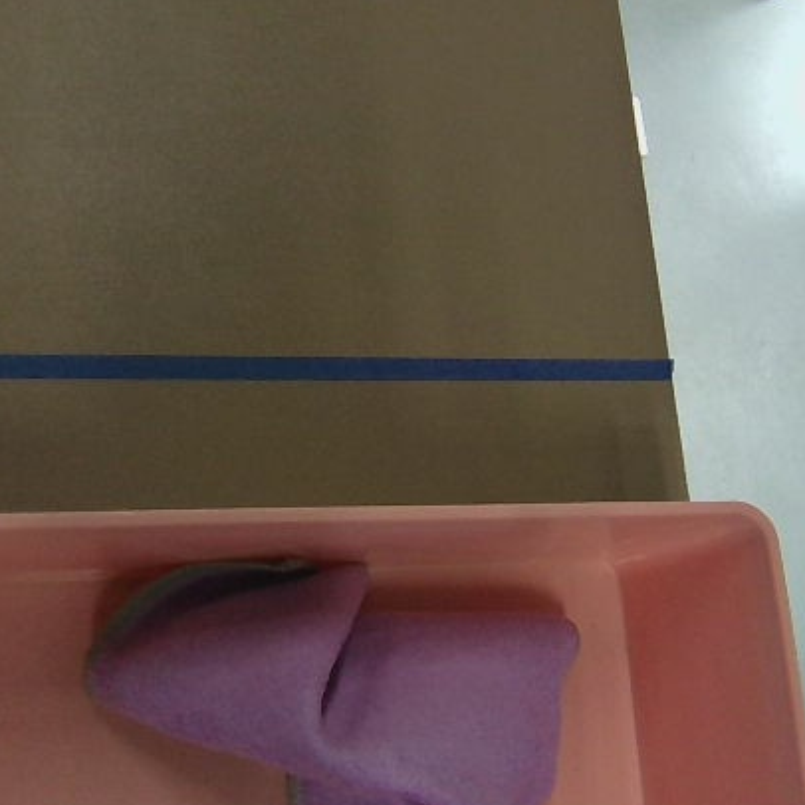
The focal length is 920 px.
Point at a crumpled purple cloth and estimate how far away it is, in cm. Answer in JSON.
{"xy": [367, 698], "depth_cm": 32.0}
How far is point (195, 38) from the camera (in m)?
0.420
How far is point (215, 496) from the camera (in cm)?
37.0
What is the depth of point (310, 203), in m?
0.414
